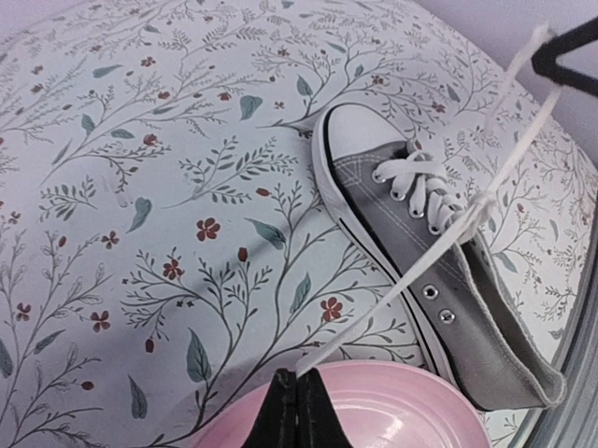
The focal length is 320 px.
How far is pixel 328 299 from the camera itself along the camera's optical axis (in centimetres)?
20.0

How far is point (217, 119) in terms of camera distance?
25.0 cm

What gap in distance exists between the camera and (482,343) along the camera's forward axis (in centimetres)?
14.9

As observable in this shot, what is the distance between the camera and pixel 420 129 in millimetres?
292

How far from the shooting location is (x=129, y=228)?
0.641 feet

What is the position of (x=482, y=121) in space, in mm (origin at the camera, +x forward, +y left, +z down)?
(327, -224, -118)

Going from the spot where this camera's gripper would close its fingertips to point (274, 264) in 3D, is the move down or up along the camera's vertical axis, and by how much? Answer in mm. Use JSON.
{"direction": "up", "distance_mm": 23}

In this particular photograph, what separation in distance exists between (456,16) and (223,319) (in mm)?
621

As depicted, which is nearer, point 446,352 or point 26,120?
point 446,352

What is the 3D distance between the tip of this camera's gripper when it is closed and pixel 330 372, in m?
0.068

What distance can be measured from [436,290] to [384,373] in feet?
0.183

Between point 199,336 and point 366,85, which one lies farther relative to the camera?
point 366,85

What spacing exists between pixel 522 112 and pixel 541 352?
34.1cm

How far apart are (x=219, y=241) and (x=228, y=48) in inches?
8.61

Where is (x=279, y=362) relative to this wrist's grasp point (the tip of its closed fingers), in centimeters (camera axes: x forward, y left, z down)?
(8.2, 1.0, 3.3)

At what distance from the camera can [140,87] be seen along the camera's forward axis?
0.836 feet

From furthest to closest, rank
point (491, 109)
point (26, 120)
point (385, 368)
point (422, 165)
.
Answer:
point (491, 109)
point (26, 120)
point (422, 165)
point (385, 368)

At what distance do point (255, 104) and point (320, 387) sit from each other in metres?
0.242

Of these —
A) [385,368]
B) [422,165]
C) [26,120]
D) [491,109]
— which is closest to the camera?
[385,368]

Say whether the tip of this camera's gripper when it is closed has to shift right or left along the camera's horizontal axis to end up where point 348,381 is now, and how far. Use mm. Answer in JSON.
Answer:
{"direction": "right", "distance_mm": 29}

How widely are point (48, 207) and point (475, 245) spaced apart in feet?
0.935

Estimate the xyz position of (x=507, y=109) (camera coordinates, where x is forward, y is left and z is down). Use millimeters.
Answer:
(360, -296, -154)

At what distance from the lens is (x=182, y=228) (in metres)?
0.203

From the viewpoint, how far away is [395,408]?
162 mm

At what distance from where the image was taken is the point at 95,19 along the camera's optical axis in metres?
0.301

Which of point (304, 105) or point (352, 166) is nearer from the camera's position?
point (352, 166)

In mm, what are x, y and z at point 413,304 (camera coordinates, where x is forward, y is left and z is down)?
(189, -75, 54)
